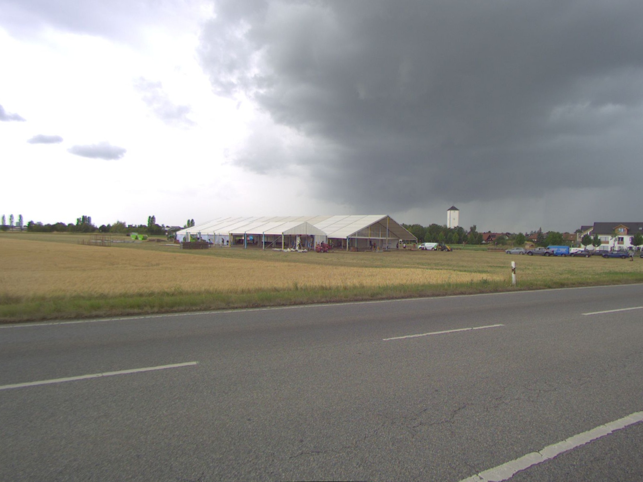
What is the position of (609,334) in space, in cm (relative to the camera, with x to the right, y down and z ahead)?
(496, 155, 670)

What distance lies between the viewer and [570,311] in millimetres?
9067

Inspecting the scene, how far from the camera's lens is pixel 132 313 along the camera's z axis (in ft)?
26.9

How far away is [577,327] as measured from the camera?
23.7 feet

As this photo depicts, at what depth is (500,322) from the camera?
7699 millimetres

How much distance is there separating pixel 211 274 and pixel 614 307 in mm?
13688

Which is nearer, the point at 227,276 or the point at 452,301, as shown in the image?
the point at 452,301

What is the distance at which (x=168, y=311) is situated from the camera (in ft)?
28.2

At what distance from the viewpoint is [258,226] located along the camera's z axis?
75.9 m

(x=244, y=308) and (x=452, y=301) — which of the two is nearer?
(x=244, y=308)

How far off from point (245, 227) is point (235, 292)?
67117 mm

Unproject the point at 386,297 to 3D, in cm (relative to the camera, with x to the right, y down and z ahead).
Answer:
(185, 156, 1125)

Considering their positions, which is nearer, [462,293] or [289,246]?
[462,293]

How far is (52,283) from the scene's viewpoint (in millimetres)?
12038

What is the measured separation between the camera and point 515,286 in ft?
47.9

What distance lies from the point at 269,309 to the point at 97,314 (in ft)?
11.3

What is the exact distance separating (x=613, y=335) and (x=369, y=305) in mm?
4886

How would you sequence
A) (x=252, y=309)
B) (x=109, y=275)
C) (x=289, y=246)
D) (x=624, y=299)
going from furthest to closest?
(x=289, y=246) > (x=109, y=275) > (x=624, y=299) > (x=252, y=309)

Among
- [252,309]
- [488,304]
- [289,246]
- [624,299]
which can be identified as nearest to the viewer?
[252,309]

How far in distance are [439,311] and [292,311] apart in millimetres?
3303

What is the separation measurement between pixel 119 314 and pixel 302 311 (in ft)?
12.3

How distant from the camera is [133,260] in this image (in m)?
27.3

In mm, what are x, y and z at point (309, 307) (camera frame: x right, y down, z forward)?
(-287, 1507, 9269)
